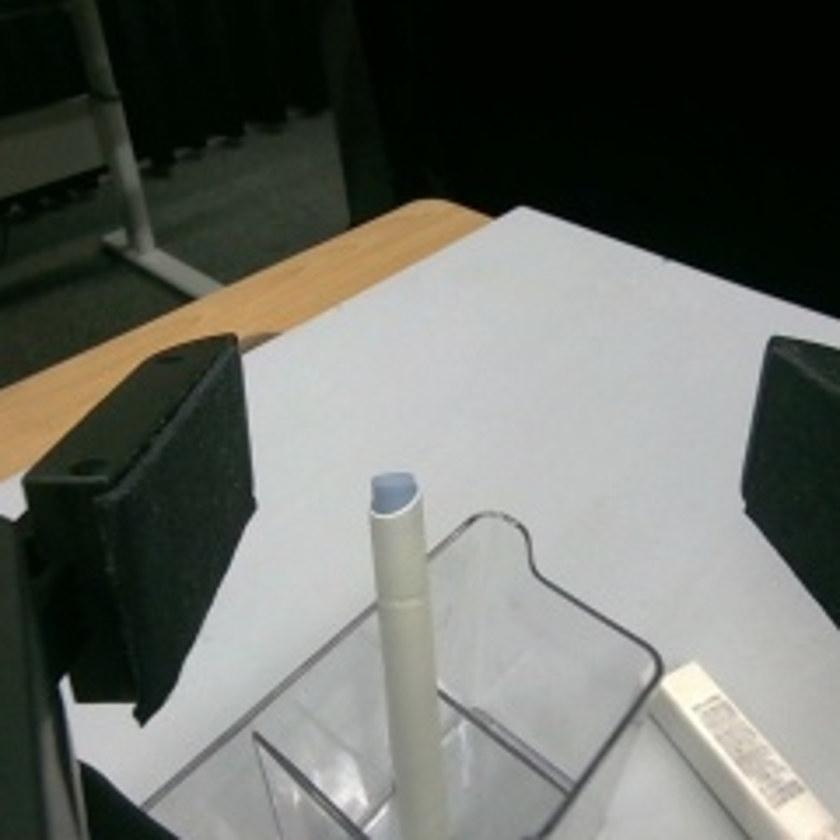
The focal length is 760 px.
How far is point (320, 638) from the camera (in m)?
0.295
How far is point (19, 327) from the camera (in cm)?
161.9
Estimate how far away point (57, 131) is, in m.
1.559
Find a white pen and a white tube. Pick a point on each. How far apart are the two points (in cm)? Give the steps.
White pen: at (404, 666), depth ≈ 18.2 cm
White tube: at (733, 743), depth ≈ 24.2 cm
Offset across the image ≈ 11.2 cm
Depth offset = 24.2 - 18.2 = 6.0 cm
Straight-line distance = sqrt(offset across the image^2 + depth offset^2) = sqrt(11.2^2 + 6.0^2) = 12.7 cm
